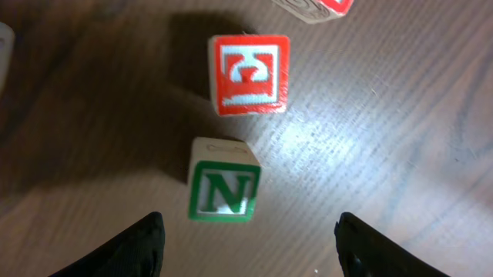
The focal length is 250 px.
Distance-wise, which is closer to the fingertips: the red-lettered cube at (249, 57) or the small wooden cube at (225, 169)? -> That would be the small wooden cube.
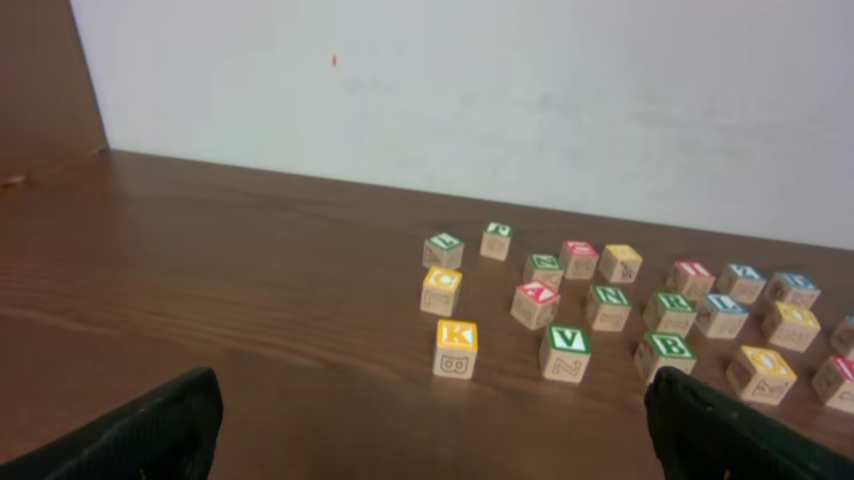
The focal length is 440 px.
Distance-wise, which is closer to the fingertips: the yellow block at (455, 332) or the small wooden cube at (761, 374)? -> That would be the yellow block.
